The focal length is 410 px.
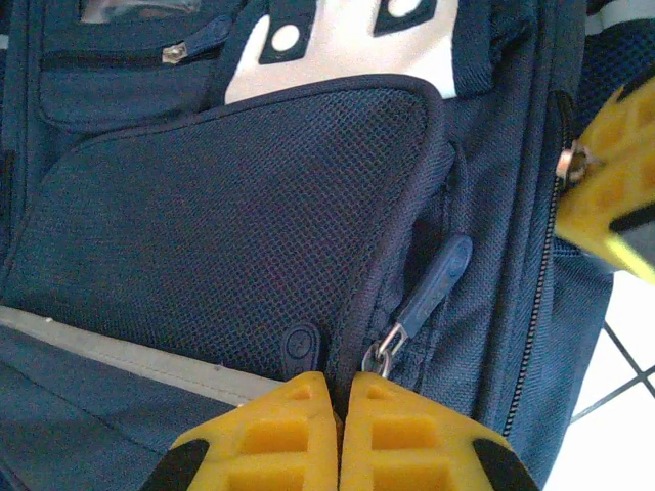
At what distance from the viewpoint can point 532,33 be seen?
5.51 inches

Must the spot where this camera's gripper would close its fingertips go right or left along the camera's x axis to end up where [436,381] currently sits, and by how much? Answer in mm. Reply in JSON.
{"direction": "right", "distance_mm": 32}

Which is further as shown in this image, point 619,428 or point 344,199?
point 619,428

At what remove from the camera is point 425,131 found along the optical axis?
0.114 metres

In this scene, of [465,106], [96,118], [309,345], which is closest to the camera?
[309,345]

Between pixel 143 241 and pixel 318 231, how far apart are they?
0.084m

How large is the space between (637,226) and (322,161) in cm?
8.5

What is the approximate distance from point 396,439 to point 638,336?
0.253 metres

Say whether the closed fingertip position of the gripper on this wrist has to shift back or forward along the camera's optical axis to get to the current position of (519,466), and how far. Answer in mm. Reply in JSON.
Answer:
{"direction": "back", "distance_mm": 37}

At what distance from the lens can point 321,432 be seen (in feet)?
0.216

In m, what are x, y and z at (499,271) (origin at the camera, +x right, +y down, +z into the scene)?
(0.053, 0.007, 0.124)

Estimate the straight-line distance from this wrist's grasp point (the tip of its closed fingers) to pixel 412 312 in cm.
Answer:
3.0

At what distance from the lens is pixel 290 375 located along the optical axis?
4.17 inches

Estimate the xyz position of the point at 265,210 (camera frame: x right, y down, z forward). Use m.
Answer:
(-0.020, -0.013, 0.135)

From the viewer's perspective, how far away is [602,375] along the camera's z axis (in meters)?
0.249

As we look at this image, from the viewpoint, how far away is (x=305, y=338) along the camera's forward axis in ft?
0.353

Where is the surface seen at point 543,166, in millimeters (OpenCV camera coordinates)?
(69, -26, 127)

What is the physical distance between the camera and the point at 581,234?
11.4 centimetres

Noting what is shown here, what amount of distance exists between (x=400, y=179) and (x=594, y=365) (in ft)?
0.728

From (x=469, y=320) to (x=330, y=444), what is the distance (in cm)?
7.5

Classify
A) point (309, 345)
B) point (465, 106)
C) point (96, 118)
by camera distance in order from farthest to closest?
point (96, 118) > point (465, 106) > point (309, 345)

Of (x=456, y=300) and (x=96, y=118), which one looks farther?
(x=96, y=118)

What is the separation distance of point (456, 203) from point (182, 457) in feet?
0.335

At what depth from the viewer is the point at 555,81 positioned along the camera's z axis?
0.437ft

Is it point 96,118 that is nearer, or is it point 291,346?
point 291,346

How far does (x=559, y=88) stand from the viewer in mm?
132

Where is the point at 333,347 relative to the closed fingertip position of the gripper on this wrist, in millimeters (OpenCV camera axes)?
(0, -11, 2)
